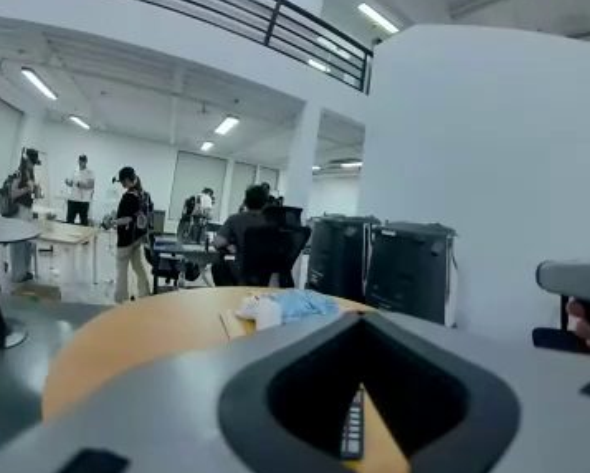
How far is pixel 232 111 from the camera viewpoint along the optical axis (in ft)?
11.360

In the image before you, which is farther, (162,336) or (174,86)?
(174,86)

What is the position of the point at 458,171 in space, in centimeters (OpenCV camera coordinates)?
(141.0, -54.3, 180.3)

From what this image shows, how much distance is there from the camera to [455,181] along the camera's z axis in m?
1.832

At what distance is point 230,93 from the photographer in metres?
2.916

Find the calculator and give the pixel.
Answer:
(351, 422)

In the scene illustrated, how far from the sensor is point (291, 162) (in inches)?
105.95

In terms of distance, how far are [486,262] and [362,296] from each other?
117.8 centimetres

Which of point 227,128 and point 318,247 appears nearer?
point 318,247

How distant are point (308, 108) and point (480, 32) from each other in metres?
2.025

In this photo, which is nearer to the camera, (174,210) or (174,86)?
(174,86)

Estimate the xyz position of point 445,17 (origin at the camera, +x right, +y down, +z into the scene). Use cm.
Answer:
(296.8, -466.9, 337.0)

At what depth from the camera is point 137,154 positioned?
4668mm

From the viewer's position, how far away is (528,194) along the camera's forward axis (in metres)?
1.287

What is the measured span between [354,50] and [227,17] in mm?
2105

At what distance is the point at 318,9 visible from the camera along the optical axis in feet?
8.334

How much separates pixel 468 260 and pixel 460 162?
86.9 centimetres

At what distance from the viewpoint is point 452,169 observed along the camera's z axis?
1.862 metres
